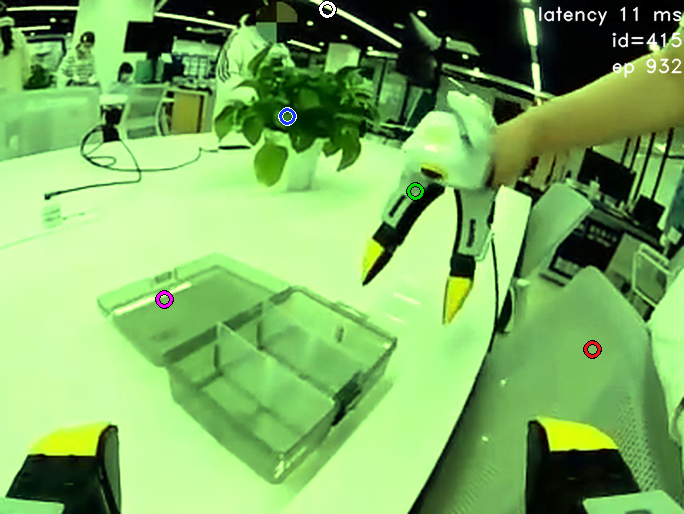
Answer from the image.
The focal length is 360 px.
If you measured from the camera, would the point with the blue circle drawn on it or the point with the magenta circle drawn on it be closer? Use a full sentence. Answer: Between the point with the magenta circle drawn on it and the point with the blue circle drawn on it, the nearer to the camera turns out to be the point with the magenta circle drawn on it.
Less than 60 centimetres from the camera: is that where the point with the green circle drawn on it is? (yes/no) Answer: Yes
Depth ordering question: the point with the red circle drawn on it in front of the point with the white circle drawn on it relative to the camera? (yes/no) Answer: Yes
